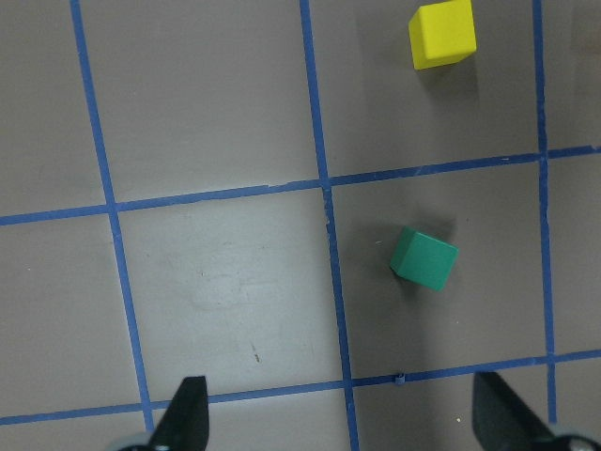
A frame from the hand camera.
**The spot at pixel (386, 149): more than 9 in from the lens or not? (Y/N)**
Y

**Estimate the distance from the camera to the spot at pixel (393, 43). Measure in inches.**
18.2

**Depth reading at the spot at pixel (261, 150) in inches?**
18.8

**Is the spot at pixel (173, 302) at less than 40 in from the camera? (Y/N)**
Y

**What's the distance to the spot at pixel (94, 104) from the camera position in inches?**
18.4

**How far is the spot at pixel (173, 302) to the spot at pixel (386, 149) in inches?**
11.6

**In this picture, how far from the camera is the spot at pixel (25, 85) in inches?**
18.3

